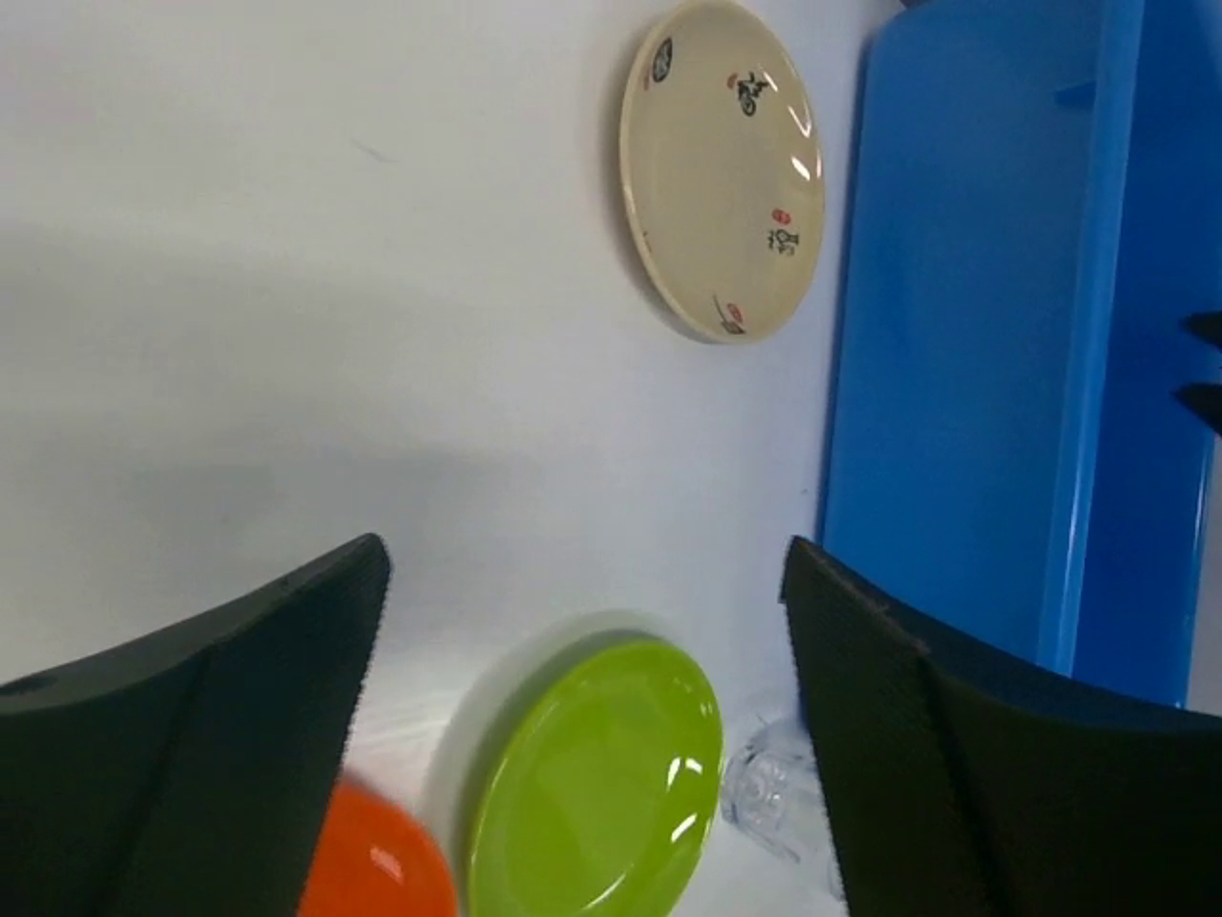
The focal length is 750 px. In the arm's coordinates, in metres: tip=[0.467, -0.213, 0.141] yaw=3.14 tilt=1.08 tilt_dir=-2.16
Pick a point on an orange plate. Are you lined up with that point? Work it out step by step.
Orange plate: pixel (379, 864)
Spot straight below the gripper: (314, 503)
Error right in the picture ≈ 0.016 m
Error up in the picture ≈ -0.123 m
Picture right, in the arm's axes = (cos(yaw), sin(yaw)) = (cos(3.14), sin(3.14)) = (-1.000, 0.002)
Picture up, in the arm's axes = (-sin(yaw), cos(yaw)) = (-0.002, -1.000)
Move = error right · picture right + error up · picture up = 0.016 · (-1.000, 0.002) + (-0.123) · (-0.002, -1.000) = (-0.016, 0.123) m
New position = tip + move = (0.467, -0.213) + (-0.016, 0.123) = (0.451, -0.090) m
Length of the move = √((-0.016)² + 0.123²) = 0.124 m
Lined up (within 0.02 m)? 0.124 ≥ 0.02, so no
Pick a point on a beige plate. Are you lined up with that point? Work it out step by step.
Beige plate: pixel (718, 142)
Spot straight below the gripper: (314, 503)
Error right in the picture ≈ 0.192 m
Error up in the picture ≈ 0.158 m
Picture right, in the arm's axes = (cos(yaw), sin(yaw)) = (cos(3.14), sin(3.14)) = (-1.000, 0.002)
Picture up, in the arm's axes = (-sin(yaw), cos(yaw)) = (-0.002, -1.000)
Move = error right · picture right + error up · picture up = 0.192 · (-1.000, 0.002) + 0.158 · (-0.002, -1.000) = (-0.192, -0.158) m
New position = tip + move = (0.467, -0.213) + (-0.192, -0.158) = (0.275, -0.371) m
Length of the move = √((-0.192)² + (-0.158)²) = 0.249 m
Lined up (within 0.02 m)? 0.249 ≥ 0.02, so no
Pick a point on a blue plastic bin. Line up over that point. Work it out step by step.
Blue plastic bin: pixel (1020, 463)
Spot straight below the gripper: (314, 503)
Error right in the picture ≈ 0.280 m
Error up in the picture ≈ 0.007 m
Picture right, in the arm's axes = (cos(yaw), sin(yaw)) = (cos(3.14), sin(3.14)) = (-1.000, 0.002)
Picture up, in the arm's axes = (-sin(yaw), cos(yaw)) = (-0.002, -1.000)
Move = error right · picture right + error up · picture up = 0.280 · (-1.000, 0.002) + 0.007 · (-0.002, -1.000) = (-0.280, -0.006) m
New position = tip + move = (0.467, -0.213) + (-0.280, -0.006) = (0.187, -0.219) m
Length of the move = √((-0.280)² + (-0.006)²) = 0.280 m
Already lined up (within 0.02 m)? 0.280 ≥ 0.02, so no
